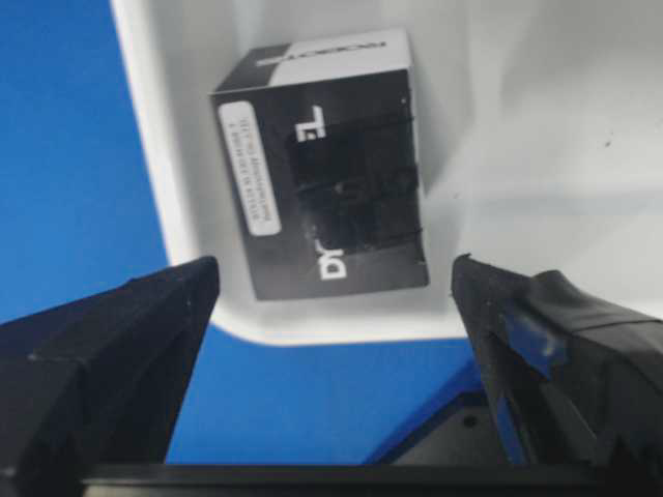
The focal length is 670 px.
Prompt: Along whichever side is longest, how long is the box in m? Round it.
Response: Probably 0.07 m.

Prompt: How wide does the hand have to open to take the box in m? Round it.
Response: Probably around 0.04 m.

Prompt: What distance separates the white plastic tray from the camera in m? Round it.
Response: 0.21 m, roughly.

